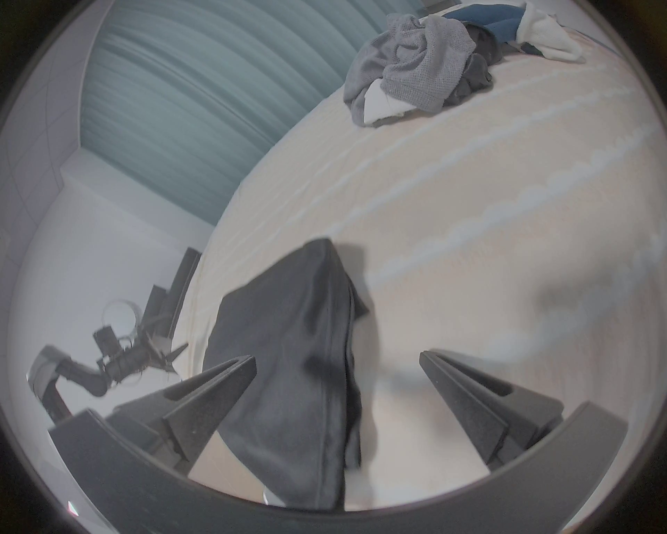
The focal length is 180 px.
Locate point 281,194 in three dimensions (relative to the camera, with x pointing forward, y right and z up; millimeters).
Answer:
(380, -118, 164)

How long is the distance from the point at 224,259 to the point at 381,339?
1.746 feet

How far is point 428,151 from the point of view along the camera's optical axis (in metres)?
0.149

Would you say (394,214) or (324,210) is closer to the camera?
(394,214)

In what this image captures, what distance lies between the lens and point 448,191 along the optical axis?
0.121 meters

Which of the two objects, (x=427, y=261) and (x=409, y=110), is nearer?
(x=427, y=261)

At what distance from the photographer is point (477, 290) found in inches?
3.36

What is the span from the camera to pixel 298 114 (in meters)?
1.140

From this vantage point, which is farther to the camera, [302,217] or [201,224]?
[201,224]

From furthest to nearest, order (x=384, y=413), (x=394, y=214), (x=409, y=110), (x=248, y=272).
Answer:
(x=248, y=272)
(x=409, y=110)
(x=394, y=214)
(x=384, y=413)

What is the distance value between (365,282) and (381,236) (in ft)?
0.137

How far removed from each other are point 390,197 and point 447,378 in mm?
149

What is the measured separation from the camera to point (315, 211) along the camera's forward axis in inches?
9.45

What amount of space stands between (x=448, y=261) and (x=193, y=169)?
2.373m

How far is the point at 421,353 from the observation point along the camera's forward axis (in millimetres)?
86

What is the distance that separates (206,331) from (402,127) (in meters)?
0.566

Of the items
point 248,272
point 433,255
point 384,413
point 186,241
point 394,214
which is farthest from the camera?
point 186,241

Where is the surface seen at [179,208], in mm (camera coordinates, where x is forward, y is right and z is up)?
(1936, -2117, 815)

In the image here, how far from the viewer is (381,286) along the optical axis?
13.0cm

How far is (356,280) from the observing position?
0.148 metres

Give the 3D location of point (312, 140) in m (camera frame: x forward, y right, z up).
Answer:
(0.440, -0.059, 0.355)

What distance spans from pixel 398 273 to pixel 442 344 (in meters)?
0.056

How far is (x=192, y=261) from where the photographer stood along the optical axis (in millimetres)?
2014
